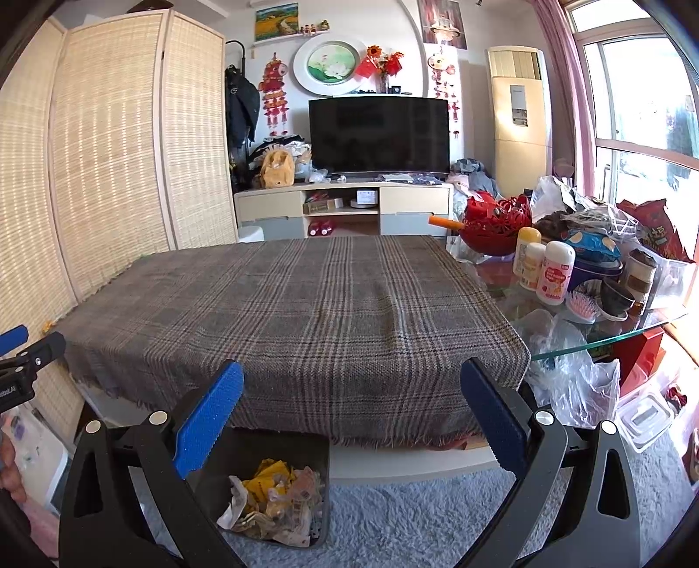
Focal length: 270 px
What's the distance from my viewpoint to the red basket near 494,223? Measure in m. 0.535
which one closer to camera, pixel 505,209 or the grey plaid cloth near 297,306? grey plaid cloth near 297,306
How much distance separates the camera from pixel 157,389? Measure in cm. 33.0
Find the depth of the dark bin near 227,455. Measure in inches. 14.3
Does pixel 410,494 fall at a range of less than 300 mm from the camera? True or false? False
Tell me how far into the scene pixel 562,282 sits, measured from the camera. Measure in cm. 35.5
